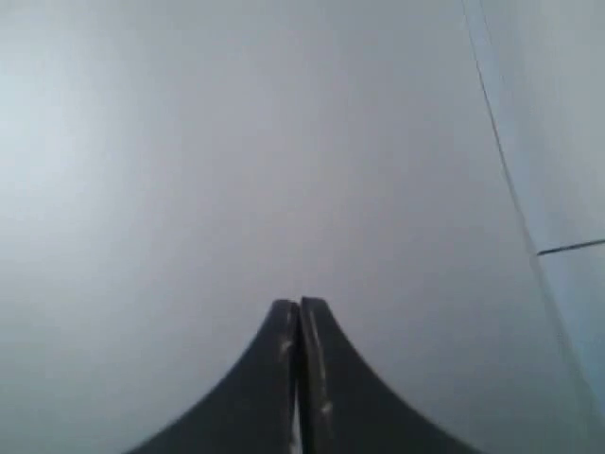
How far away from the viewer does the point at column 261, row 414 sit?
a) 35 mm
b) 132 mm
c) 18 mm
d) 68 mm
d
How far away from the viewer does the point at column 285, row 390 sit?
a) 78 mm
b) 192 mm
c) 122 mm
a
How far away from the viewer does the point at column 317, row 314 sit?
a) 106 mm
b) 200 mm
a
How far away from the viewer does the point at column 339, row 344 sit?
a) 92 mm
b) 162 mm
a
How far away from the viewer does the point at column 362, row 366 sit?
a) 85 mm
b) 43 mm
a
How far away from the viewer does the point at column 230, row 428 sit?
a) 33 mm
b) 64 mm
b
